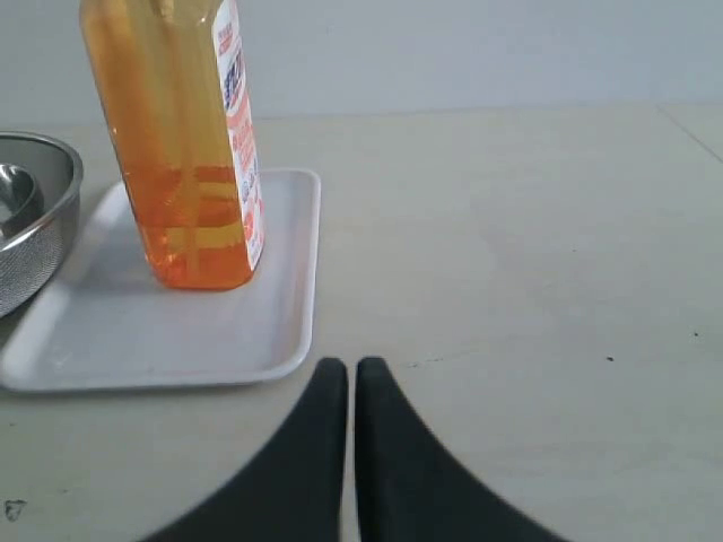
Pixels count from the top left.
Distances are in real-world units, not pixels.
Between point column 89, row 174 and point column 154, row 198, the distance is twenty-five centimetres.
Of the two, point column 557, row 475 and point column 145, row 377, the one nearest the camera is point column 557, row 475.
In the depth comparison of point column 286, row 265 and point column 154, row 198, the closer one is point column 154, row 198.
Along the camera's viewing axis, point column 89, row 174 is fifty-seven centimetres out.
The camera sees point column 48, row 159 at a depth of forty-five centimetres.
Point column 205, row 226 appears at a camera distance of thirty-eight centimetres.
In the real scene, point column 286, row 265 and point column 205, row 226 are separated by eight centimetres, point to point.
